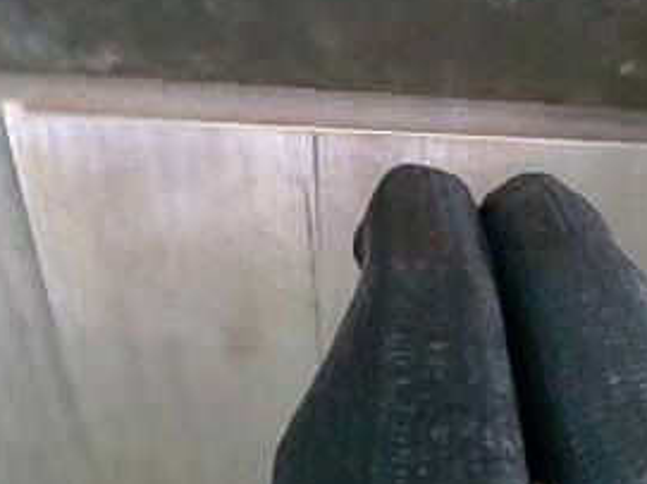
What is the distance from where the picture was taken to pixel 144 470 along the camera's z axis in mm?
597

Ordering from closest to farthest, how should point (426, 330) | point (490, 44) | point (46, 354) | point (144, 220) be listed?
point (426, 330), point (490, 44), point (144, 220), point (46, 354)

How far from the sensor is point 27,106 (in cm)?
46.6

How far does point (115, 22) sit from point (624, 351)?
39.0cm

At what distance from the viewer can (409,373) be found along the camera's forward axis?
2.56 inches

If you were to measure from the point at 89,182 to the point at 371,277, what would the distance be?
41.8cm

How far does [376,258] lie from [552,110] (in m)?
0.344

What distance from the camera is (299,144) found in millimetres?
439

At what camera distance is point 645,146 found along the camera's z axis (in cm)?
40.4

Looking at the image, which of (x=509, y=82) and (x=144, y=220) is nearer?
(x=509, y=82)

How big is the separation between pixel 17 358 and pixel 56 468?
87 mm

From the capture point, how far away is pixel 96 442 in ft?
1.937

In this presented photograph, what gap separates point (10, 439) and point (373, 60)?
13.77 inches

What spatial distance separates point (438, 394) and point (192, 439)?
523mm

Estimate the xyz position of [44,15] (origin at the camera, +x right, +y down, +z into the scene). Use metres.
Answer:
(-0.124, -0.101, 0.432)

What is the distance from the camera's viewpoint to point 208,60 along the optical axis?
0.427 meters

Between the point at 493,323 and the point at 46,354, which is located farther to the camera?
the point at 46,354

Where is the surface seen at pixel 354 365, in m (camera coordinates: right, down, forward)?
(0.002, 0.008, 0.067)

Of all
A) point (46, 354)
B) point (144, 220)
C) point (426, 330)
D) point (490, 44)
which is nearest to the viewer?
point (426, 330)

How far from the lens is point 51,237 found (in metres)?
0.504

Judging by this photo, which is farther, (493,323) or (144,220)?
(144,220)

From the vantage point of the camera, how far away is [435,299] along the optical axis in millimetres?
72

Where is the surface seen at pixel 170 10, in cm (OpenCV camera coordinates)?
(-6.6, -10.0, 41.6)
